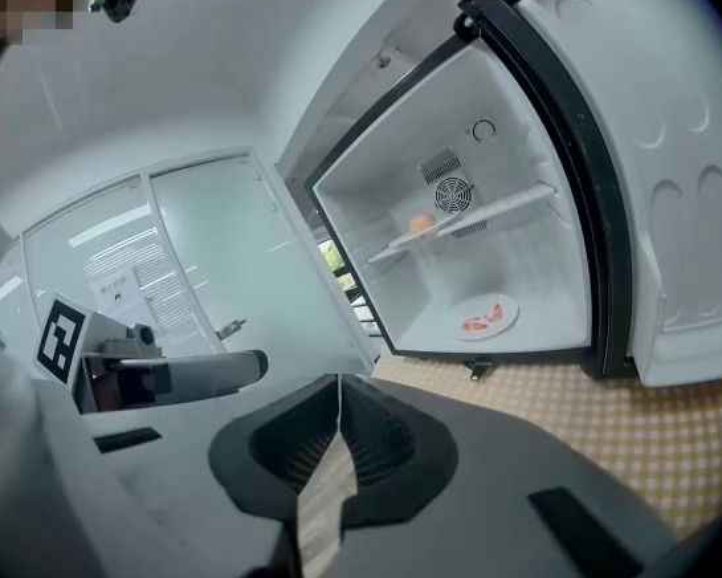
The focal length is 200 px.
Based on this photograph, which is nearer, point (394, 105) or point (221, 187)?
point (394, 105)

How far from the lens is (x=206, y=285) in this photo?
1171 millimetres

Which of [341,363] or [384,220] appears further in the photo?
[341,363]

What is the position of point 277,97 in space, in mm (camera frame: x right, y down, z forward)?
(-708, -1729, 1258)

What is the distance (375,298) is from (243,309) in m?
1.265

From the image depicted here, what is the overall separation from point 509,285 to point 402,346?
29.6 centimetres

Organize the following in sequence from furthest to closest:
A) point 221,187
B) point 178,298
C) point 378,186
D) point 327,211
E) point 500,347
1. point 221,187
2. point 178,298
3. point 378,186
4. point 327,211
5. point 500,347

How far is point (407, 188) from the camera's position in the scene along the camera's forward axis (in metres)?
0.480

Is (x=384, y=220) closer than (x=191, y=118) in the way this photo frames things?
Yes

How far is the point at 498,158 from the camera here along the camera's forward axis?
321 mm

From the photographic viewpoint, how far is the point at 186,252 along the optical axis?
1.098m

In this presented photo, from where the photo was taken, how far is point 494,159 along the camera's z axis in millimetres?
327

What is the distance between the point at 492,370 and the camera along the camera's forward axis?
0.342 metres

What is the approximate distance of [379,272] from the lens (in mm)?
469

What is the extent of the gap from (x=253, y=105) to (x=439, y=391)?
2865 millimetres

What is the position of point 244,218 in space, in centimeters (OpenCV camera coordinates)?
(-95.7, -58.6, 142.6)

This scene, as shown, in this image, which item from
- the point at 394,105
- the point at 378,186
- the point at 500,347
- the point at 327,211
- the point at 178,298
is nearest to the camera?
the point at 394,105

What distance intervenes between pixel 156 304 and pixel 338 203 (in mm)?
1396

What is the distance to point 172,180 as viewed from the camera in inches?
41.18

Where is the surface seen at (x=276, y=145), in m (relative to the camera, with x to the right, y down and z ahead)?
(-0.799, -1.403, 1.565)

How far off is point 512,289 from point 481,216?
0.858 feet

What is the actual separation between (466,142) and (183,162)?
1.941m

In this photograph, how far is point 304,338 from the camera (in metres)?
1.610
